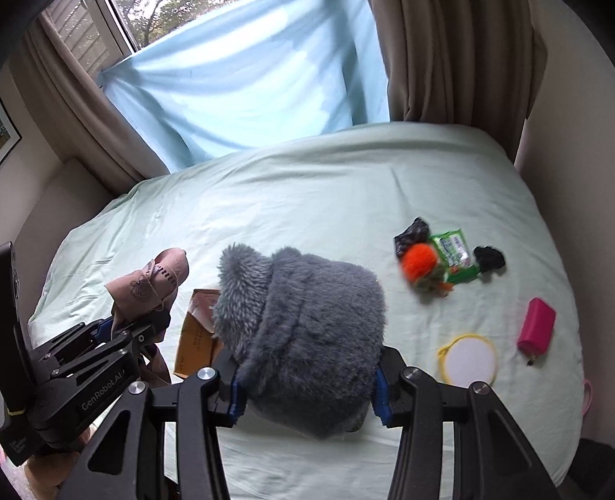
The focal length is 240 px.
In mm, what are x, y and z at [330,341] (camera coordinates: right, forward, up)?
(8, 84, -33)

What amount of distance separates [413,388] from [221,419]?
0.066 m

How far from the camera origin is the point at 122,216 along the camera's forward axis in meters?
0.770

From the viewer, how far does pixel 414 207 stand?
468 mm

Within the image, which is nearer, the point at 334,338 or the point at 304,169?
the point at 334,338

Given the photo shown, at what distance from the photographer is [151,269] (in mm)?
179

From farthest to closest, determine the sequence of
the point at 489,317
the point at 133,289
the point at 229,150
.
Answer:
1. the point at 229,150
2. the point at 489,317
3. the point at 133,289

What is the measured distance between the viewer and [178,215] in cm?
66.6

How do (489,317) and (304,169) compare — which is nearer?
(489,317)

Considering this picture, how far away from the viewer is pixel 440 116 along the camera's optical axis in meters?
0.582

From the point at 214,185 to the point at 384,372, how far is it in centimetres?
73.1

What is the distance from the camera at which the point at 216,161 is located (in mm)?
768

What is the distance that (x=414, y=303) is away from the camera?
0.365 m

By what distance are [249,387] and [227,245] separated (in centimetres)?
49.3

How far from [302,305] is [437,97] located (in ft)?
2.502

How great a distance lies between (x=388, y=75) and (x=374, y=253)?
545 millimetres

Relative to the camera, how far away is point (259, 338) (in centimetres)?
8.3

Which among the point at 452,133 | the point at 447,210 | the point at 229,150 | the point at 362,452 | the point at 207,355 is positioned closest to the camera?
the point at 362,452

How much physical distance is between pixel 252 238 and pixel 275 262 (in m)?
0.444

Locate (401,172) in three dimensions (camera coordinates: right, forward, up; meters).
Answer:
(0.224, 0.530, 0.189)

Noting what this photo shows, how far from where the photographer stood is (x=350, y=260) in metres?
0.441

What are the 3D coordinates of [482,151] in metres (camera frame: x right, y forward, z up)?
(0.476, 0.495, 0.278)
